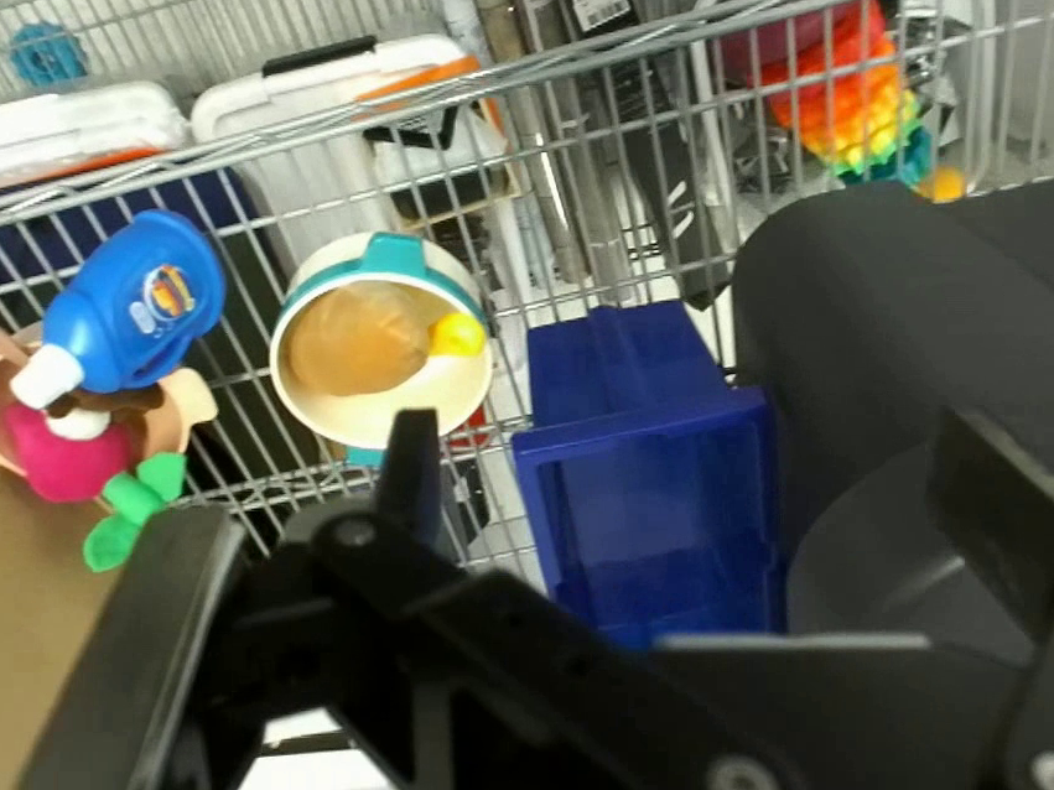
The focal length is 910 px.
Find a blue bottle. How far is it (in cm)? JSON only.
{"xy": [135, 310], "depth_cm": 46.4}
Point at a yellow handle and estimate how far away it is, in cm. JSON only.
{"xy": [455, 331], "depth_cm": 49.4}
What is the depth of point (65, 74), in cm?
114.1
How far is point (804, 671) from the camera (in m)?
0.092
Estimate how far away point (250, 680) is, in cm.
11.0
